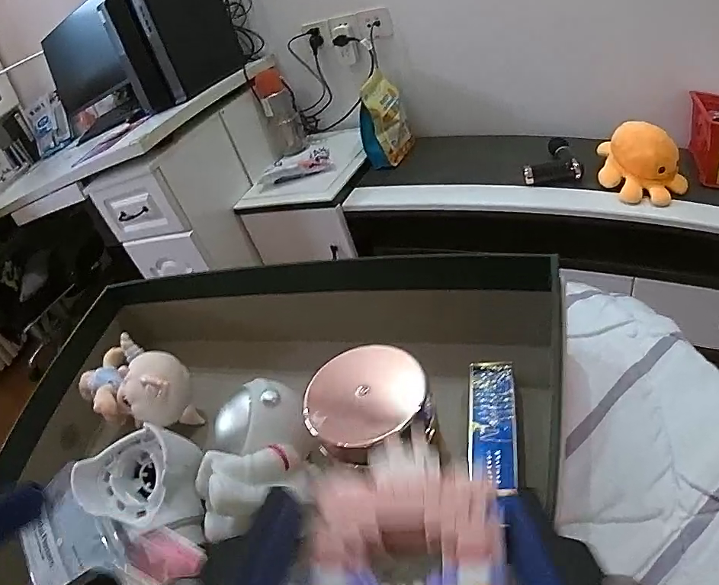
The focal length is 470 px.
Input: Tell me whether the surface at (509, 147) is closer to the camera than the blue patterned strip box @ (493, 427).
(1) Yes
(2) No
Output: (2) No
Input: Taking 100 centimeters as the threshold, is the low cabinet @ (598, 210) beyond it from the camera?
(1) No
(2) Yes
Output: (1) No
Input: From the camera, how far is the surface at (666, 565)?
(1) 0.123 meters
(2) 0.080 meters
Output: (1) 0.123 meters
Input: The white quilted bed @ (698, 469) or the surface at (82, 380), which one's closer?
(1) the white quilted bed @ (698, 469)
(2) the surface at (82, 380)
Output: (1) the white quilted bed @ (698, 469)
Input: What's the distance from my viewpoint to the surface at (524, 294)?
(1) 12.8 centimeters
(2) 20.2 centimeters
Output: (2) 20.2 centimeters
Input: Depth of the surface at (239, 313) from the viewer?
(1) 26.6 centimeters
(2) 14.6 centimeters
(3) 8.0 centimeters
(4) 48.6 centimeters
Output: (1) 26.6 centimeters
